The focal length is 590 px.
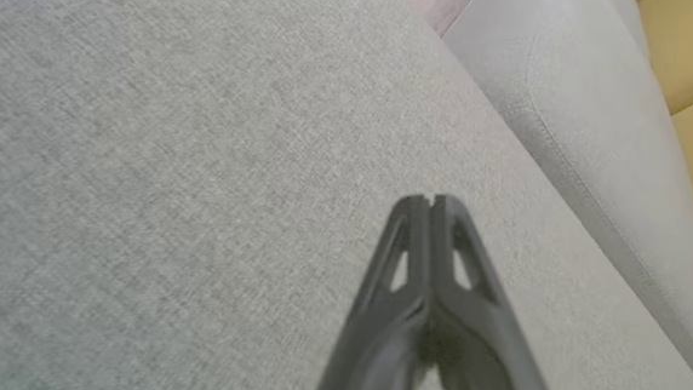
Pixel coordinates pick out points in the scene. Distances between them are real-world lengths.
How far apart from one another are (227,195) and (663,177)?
0.793 metres

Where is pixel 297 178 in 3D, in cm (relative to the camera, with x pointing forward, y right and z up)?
(21.0, -1.6, 0.6)

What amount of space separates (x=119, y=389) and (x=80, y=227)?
40 mm

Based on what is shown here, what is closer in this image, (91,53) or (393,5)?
(91,53)

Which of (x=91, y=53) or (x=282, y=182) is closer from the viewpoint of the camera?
(x=91, y=53)

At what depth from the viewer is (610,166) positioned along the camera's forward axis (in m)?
0.670

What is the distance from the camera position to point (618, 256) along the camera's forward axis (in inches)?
25.85

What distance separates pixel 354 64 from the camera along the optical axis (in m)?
0.274

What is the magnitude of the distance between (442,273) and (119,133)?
0.389ft

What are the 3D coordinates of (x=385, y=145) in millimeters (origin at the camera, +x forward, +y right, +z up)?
(259, 18, 22)

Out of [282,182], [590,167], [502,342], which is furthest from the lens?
[590,167]

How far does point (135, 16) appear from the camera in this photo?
0.633 feet

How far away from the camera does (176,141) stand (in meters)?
0.182

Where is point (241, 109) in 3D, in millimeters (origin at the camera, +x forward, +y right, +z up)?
(206, -35, 29)

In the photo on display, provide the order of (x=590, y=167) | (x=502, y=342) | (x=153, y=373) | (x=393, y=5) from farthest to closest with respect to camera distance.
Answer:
(x=590, y=167)
(x=393, y=5)
(x=153, y=373)
(x=502, y=342)

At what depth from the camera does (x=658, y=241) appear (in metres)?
0.688

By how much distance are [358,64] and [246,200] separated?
0.366 feet

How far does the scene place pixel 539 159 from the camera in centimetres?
62.9

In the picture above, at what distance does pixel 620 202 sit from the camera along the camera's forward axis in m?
0.660

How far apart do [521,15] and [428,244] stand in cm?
88.3

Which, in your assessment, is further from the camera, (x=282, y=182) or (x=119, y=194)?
(x=282, y=182)

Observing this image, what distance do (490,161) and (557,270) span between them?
0.074 m

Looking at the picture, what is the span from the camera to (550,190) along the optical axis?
0.406m
